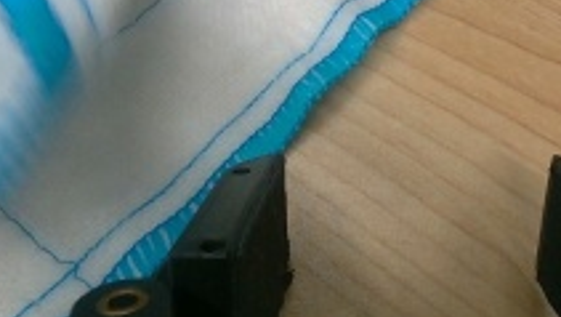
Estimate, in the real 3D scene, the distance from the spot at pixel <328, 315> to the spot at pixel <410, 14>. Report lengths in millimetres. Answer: roughly 75 millimetres
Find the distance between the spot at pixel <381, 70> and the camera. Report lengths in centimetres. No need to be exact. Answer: roughly 13 centimetres
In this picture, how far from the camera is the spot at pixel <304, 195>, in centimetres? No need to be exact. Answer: roughly 12 centimetres
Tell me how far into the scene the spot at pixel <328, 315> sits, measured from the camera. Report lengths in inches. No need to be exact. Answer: roughly 4 inches
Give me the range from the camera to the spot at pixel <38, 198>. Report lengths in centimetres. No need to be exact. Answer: roughly 12 centimetres
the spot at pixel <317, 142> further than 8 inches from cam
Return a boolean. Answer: false
